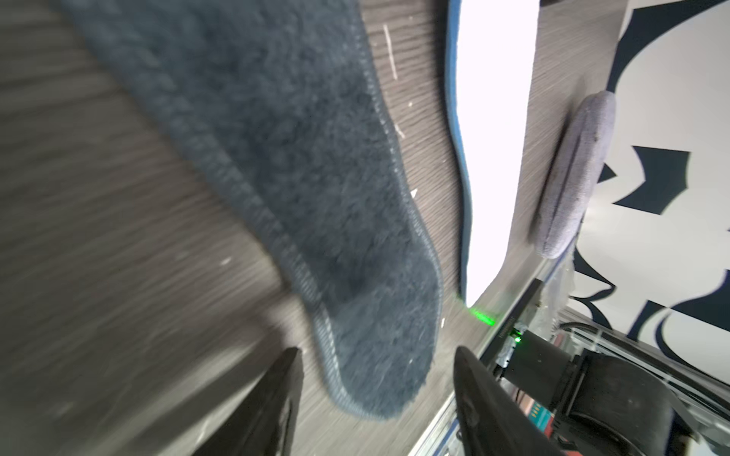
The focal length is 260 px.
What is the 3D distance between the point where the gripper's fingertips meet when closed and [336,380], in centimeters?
2.6

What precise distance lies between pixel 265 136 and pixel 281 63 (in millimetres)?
16

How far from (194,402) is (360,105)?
9.7 cm

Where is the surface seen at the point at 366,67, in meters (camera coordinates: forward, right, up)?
(0.076, -0.002, 0.043)

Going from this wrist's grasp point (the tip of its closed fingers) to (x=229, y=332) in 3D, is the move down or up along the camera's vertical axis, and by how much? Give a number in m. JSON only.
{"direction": "up", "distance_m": 0.019}

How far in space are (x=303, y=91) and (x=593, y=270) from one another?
0.655 m

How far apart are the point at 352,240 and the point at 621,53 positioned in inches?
19.30

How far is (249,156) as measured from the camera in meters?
0.061

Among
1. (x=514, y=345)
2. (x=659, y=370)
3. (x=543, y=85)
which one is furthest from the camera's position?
(x=659, y=370)

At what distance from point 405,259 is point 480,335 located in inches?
7.69

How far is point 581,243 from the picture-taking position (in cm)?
50.4

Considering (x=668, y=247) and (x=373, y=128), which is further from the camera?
(x=668, y=247)

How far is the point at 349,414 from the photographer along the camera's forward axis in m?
0.136

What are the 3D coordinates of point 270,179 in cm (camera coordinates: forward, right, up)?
(6.6, -2.6, 1.0)

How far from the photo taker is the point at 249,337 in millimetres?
81

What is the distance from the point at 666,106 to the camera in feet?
1.129

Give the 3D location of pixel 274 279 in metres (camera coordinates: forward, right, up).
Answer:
(0.081, -0.031, -0.018)

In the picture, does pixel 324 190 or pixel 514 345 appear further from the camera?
pixel 514 345

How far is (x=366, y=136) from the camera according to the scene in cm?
8.2

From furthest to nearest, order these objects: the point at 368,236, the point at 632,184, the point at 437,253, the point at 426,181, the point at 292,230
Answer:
the point at 632,184, the point at 437,253, the point at 426,181, the point at 368,236, the point at 292,230

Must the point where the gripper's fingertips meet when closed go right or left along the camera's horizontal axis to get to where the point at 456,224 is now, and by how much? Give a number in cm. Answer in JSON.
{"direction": "right", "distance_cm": 5.1}

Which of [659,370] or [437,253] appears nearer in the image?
[437,253]

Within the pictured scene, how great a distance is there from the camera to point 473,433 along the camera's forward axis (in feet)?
0.257

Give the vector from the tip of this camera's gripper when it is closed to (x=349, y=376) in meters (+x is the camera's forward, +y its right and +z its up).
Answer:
(0.019, -0.010, -0.016)

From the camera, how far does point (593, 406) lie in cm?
23.3

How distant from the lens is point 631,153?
392mm

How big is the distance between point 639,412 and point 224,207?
0.351 metres
